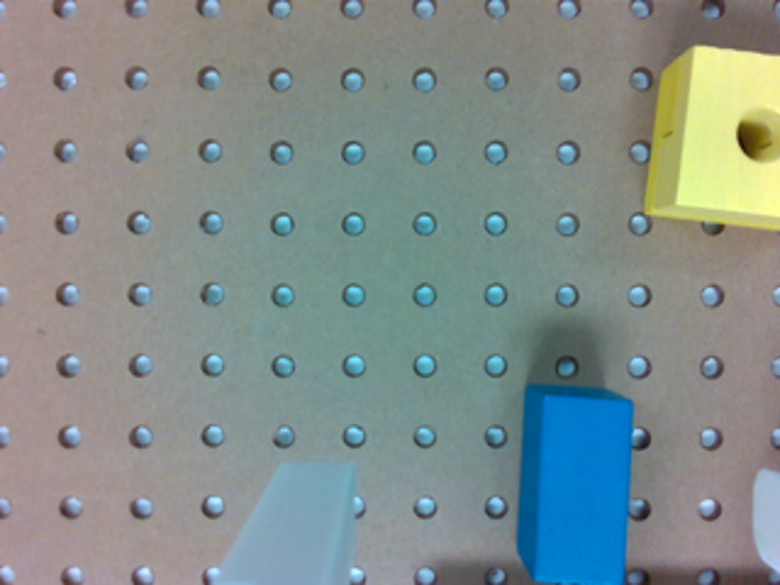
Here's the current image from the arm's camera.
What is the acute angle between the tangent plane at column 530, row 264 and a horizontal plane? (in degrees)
0
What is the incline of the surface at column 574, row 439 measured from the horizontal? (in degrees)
2
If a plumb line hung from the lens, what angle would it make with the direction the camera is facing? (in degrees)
1
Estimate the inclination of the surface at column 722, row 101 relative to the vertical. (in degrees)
89
